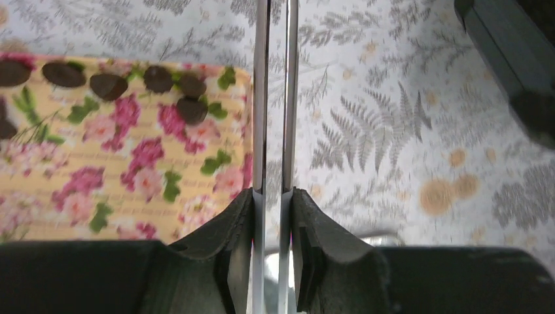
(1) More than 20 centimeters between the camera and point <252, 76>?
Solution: yes
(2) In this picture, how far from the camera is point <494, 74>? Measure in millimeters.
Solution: 233
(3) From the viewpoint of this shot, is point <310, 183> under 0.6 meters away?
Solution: yes
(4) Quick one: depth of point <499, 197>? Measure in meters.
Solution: 0.358
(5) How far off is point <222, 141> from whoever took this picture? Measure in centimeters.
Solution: 31.6
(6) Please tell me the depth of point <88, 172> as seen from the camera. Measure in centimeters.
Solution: 30.5
